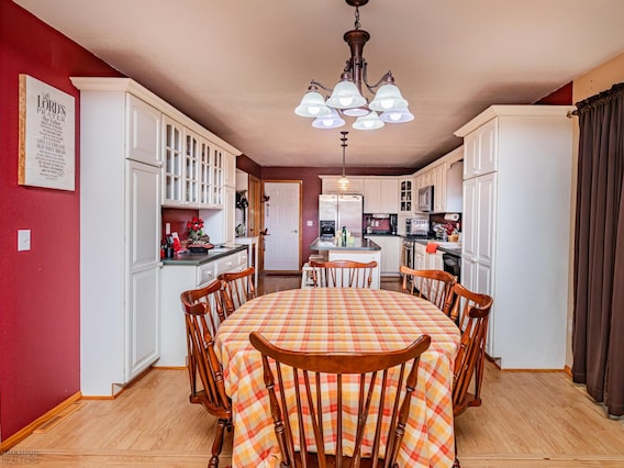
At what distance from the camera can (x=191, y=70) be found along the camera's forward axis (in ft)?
9.45

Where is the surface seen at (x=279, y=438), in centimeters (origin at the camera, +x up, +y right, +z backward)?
(-61, -9, -113)

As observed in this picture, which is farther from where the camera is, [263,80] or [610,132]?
[263,80]

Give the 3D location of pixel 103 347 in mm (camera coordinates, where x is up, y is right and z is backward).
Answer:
(-761, -1389, -2586)

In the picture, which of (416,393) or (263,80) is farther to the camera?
(263,80)

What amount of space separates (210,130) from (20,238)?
301 centimetres

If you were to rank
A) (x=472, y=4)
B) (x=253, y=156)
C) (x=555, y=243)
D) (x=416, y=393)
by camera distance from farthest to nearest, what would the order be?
1. (x=253, y=156)
2. (x=555, y=243)
3. (x=472, y=4)
4. (x=416, y=393)

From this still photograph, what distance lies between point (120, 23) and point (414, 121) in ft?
9.73

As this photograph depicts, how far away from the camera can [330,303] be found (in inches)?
85.1

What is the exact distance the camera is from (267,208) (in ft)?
25.9

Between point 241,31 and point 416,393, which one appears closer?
point 416,393

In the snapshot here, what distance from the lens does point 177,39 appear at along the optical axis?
93.3 inches

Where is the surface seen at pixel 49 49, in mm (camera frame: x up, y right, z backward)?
(1075, -1527, -2271)

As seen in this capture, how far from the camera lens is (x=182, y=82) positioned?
3139mm

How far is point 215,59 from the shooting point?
2669 millimetres

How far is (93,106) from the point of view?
8.28 feet

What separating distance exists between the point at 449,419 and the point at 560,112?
272 cm

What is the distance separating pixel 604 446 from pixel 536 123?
2.27 m

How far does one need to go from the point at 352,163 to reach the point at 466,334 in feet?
20.0

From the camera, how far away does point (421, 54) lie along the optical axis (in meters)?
2.48

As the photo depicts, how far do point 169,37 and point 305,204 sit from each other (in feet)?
18.4

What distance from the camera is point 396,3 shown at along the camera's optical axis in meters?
1.90

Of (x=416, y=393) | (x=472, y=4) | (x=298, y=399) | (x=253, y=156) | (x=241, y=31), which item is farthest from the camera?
(x=253, y=156)
